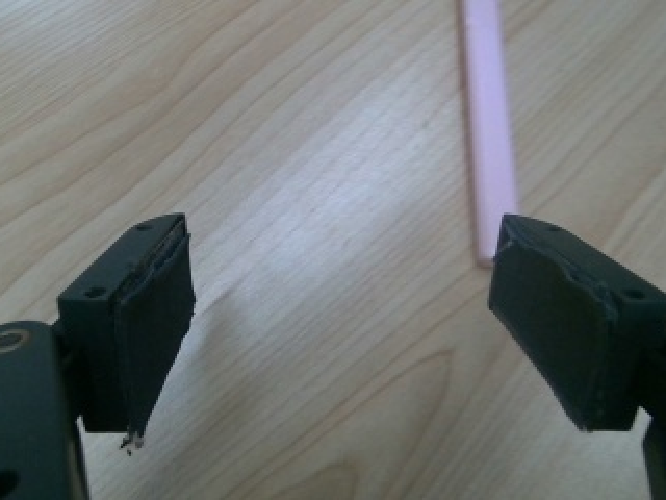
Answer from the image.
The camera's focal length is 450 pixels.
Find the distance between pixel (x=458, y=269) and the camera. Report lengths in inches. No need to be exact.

5 in.

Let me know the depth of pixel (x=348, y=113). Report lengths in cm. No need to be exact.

15 cm.

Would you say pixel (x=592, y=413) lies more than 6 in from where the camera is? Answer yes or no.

No.

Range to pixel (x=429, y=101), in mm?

155 mm.

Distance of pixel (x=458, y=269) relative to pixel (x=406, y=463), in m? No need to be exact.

0.06 m.

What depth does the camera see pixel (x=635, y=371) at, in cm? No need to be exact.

7 cm.

